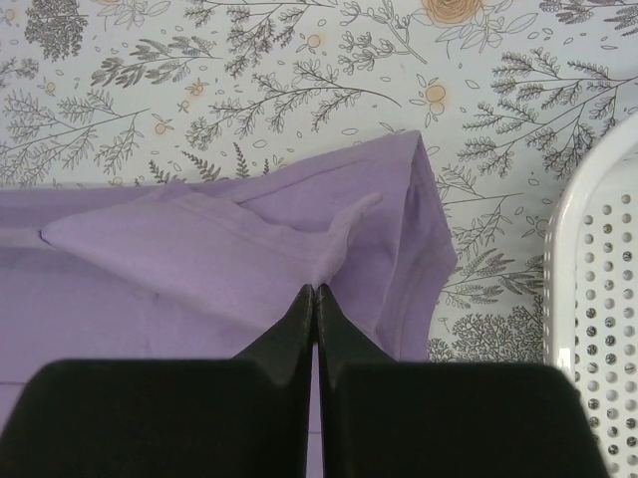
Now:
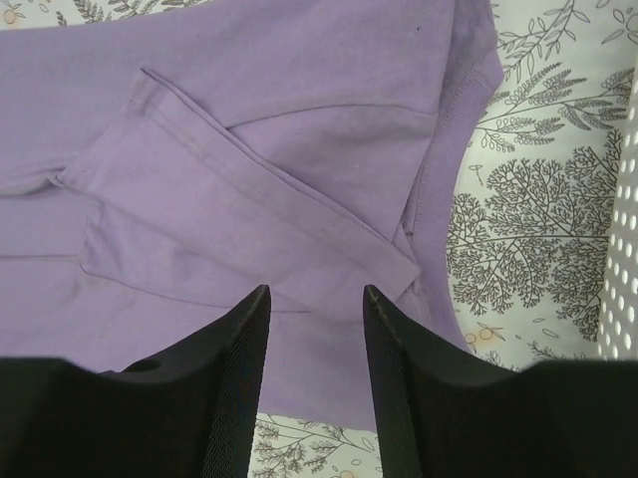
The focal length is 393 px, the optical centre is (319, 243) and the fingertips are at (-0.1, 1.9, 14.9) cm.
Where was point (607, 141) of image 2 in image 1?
[534, 303]
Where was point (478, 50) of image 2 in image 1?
[437, 243]
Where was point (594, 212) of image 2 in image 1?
[532, 353]
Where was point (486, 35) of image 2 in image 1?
[442, 234]
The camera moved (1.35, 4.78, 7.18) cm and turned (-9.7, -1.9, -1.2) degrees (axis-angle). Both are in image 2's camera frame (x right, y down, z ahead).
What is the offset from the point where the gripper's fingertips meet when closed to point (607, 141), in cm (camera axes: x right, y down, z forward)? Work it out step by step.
Match in image 1: (534, 303)
Lens distortion: small
With the camera's turn undone = (534, 303) rotated by (9.7, 1.9, 1.2) degrees = (548, 241)
Parallax in y = 241 - 141 = 100 px
Pixels from centre = 241 - 243 = -2 px
Depth = (focal length * move down - pixels from centre * move ahead) / parallax = (393 * 4.78 - (-2) * 7.18) / 100 = (1878.54 - (-14.36)) / 100 = 1892.9 / 100 = 18.9 cm
Right of the camera ~ 14.1 cm
Down from the camera ~ -5.0 cm
Offset = (right, down, depth) - fingertips = (14.1, -5.0, 18.9) - (-0.1, 1.9, 14.9) = (14.2, -6.9, 4.0) cm
Between the fingers? no
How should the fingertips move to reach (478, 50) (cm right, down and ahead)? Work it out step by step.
Match in image 1: (437, 243)
Lens distortion: small
With the camera's turn undone = (437, 243) rotated by (9.7, 1.9, 1.2) degrees = (454, 178)
Parallax in y = 178 - 50 = 128 px
Pixels from centre = 178 - 243 = -65 px
Depth = (focal length * move down - pixels from centre * move ahead) / parallax = (393 * 4.78 - (-65) * 7.18) / 128 = (1878.54 - (-466.7)) / 128 = 2345.24 / 128 = 18.3 cm
Right of the camera ~ 7.5 cm
Down from the camera ~ -9.2 cm
Offset = (right, down, depth) - fingertips = (7.5, -9.2, 18.3) - (-0.1, 1.9, 14.9) = (7.6, -11.1, 3.4) cm
Between the fingers? no
